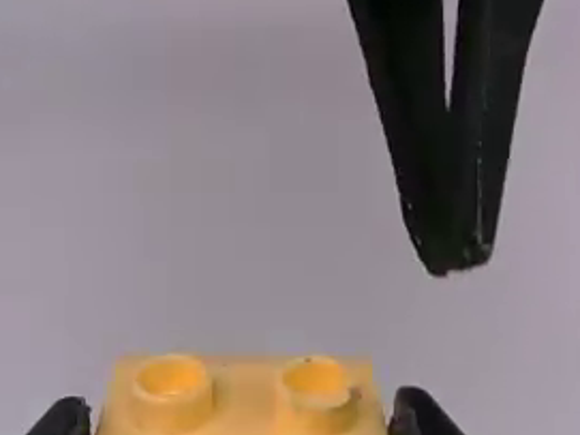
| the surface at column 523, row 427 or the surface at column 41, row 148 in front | The surface at column 523, row 427. |
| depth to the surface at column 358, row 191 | 0.34 m. |
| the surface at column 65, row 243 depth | 0.33 m. |
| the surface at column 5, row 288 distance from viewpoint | 0.32 m. |
